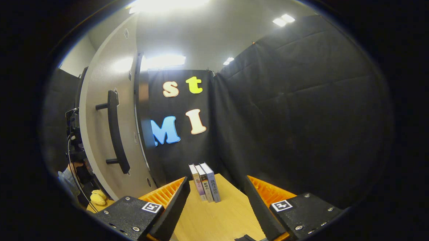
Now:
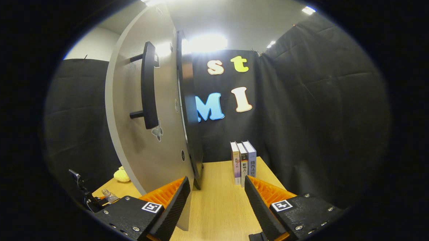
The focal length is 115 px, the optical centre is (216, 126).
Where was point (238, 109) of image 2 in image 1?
[193, 131]
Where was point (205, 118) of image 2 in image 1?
[162, 142]
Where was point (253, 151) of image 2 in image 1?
[211, 171]
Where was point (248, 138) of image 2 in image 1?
[205, 160]
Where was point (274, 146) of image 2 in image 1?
[231, 162]
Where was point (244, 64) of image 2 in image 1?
[198, 85]
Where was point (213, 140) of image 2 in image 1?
[172, 163]
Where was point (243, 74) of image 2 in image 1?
[197, 96]
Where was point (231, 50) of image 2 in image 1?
[186, 70]
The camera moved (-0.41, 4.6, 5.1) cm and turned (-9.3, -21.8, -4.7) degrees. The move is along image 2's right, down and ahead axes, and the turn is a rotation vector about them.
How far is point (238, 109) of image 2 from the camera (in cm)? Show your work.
Same point in image 1: (193, 131)
Lens distortion: small
Without the rotation = (193, 131) rotated by (9.3, 21.8, 4.7) degrees = (238, 112)
Disparity in y = 112 - 109 = 3 px, too small to triangulate
Estimated depth ≈ 100.4 cm
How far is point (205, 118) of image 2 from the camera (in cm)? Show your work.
Same point in image 1: (162, 142)
Lens distortion: too large to triangulate
Estimated depth ≈ 101.4 cm
